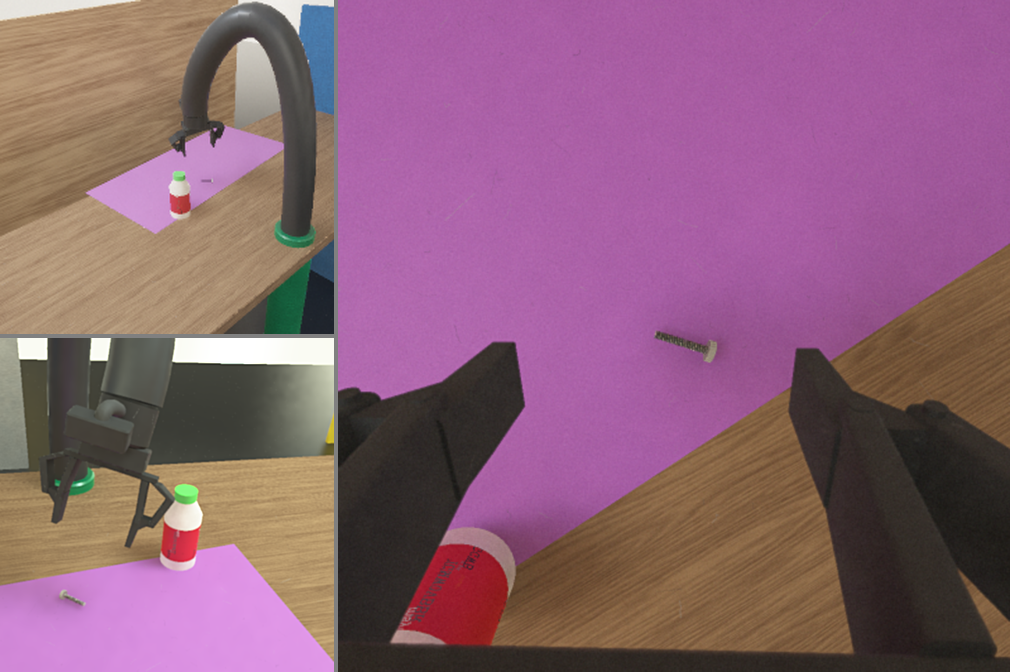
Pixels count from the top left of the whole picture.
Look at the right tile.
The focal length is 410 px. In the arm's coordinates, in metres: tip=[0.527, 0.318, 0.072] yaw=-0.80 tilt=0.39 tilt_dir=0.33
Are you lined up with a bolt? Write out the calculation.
Bolt: pixel (689, 345)
Where the gripper would land: (638, 342)
Error right in the image ~ 0.028 m
Error up in the image ~ 0.000 m
Image right, in the arm's axes = (cos(yaw), sin(yaw)) = (cos(-0.80), sin(-0.80)) = (0.697, -0.717)
Image up, in the arm's axes = (-sin(yaw), cos(yaw)) = (0.717, 0.697)
Move = error right * image right + error up * image up = 0.028 * (0.697, -0.717) + 0.000 * (0.717, 0.697) = (0.020, -0.020) m
Target = tip + move = (0.527, 0.318) + (0.020, -0.020) = (0.547, 0.298) m
Distance to move = sqrt(0.020**2 + (-0.020)**2) = 0.028 m
Lined up (within 0.02 m)? 0.028 >= 0.02, so no
